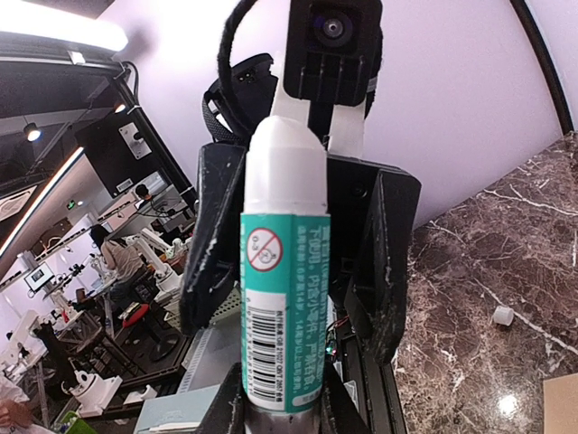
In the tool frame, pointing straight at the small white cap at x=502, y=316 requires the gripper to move down.
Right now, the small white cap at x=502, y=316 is 38.6 centimetres from the gripper tips.
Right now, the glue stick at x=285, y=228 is 5.4 centimetres from the gripper tips.
